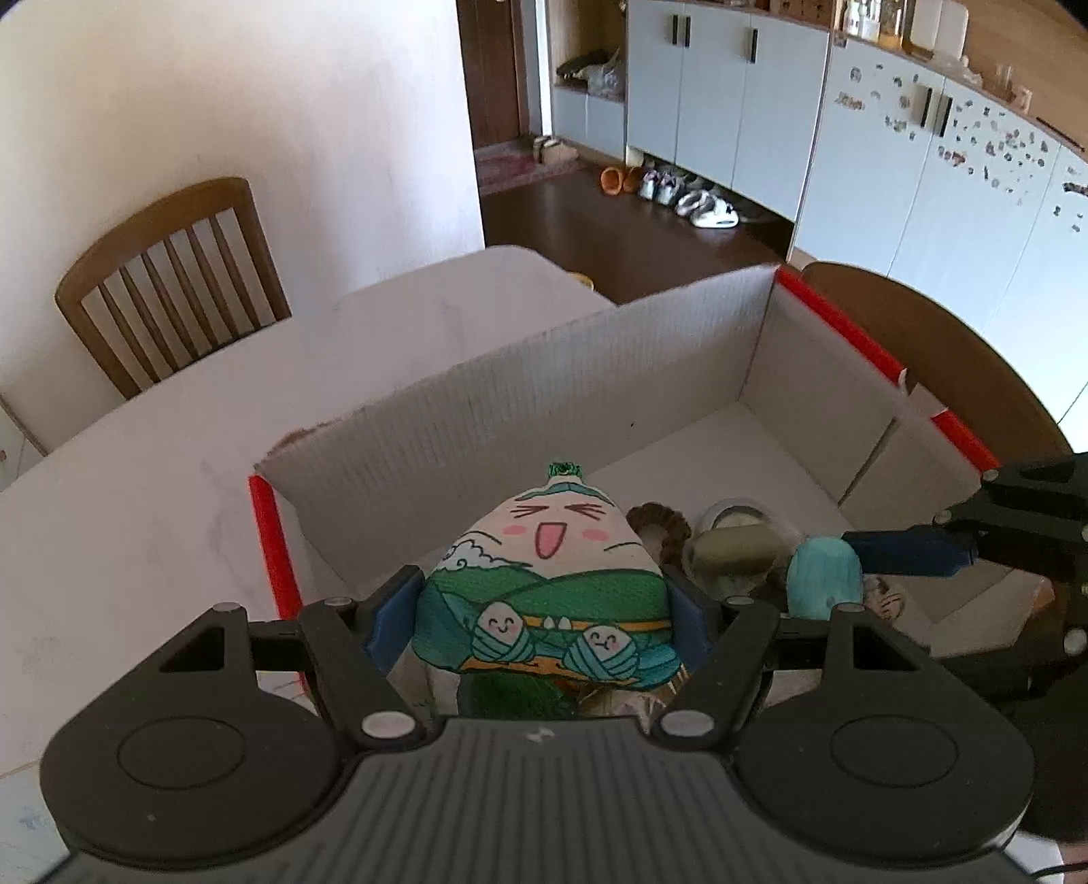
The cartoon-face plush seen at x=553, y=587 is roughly 6 centimetres across.
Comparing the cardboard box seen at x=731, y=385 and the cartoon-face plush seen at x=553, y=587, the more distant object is the cardboard box.
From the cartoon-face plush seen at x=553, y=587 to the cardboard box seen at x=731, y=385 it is 24 centimetres.
